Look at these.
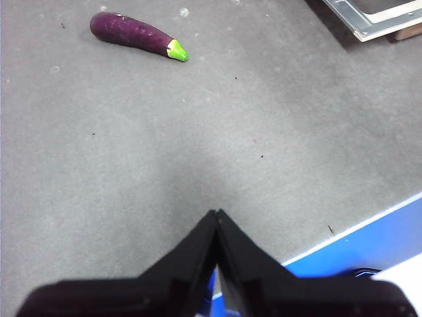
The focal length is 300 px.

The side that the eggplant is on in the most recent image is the left.
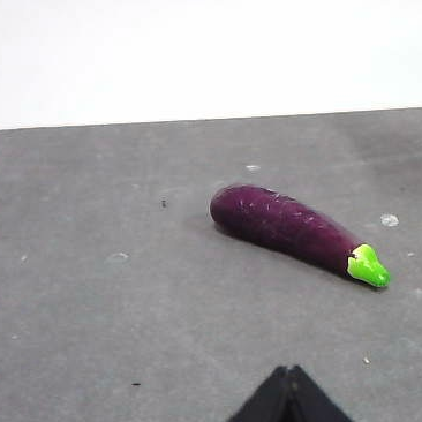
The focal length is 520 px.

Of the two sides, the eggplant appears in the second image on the right.
